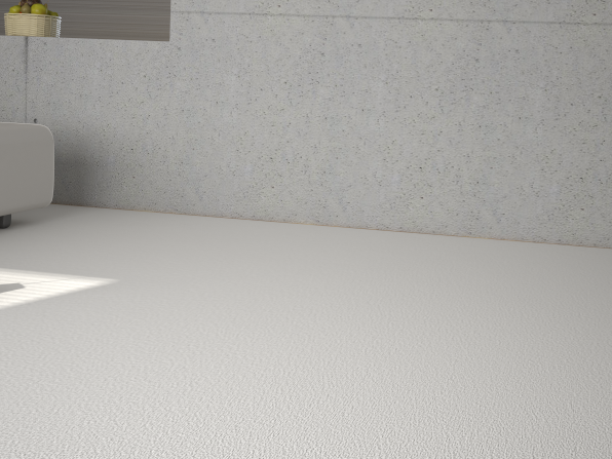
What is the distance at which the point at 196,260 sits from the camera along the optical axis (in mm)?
4115

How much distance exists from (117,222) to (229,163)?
2.36 ft

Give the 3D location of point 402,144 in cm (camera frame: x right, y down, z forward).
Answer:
(53, -47, 501)

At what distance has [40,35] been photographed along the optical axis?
5.93 m

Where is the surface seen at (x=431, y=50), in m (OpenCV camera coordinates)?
(0.69, -0.98, 4.89)

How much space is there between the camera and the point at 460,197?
496 cm

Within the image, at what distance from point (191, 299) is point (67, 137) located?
8.48ft

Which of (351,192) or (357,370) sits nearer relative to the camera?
(357,370)

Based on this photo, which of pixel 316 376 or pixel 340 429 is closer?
pixel 340 429

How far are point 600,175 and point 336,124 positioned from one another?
1.48m

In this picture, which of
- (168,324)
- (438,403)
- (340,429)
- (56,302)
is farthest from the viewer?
(56,302)

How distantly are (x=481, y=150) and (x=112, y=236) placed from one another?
78.1 inches

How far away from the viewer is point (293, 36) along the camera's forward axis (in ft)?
16.8

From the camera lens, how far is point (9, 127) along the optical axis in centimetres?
467

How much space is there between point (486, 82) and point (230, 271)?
1863 mm

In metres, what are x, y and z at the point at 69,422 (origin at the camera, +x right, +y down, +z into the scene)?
(-0.54, 0.44, 2.20)

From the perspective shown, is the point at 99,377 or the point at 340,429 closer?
the point at 340,429

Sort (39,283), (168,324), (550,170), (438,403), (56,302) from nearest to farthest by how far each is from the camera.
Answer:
(438,403) → (168,324) → (56,302) → (39,283) → (550,170)

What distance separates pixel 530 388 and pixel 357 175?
9.01ft

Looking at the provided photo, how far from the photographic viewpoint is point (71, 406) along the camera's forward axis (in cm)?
231

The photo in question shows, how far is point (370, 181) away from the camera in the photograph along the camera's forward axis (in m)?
5.10

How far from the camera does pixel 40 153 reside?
484 centimetres

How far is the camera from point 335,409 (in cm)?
231
